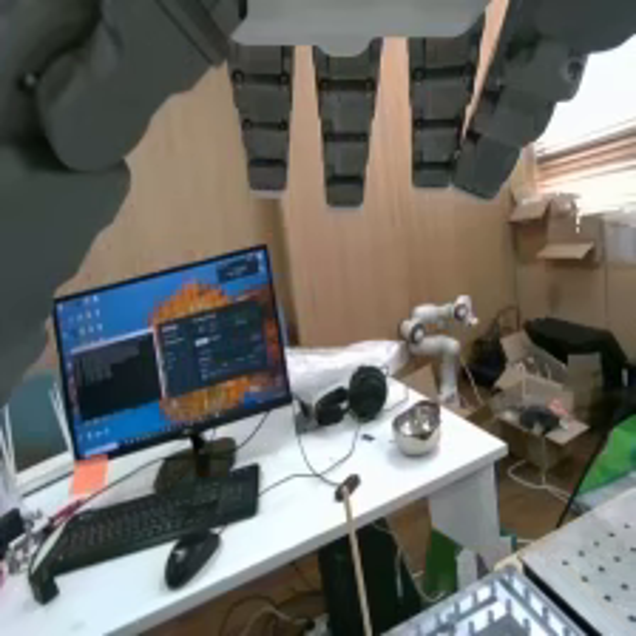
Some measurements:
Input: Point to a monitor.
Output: (177, 356)
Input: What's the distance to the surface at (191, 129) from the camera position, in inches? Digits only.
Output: 103.1
